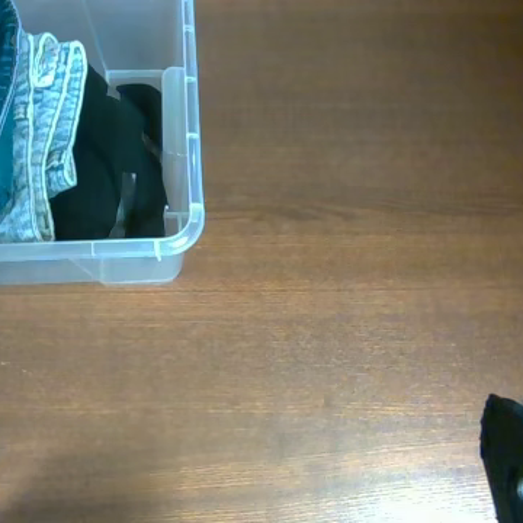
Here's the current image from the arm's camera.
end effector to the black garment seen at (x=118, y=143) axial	0.32 m
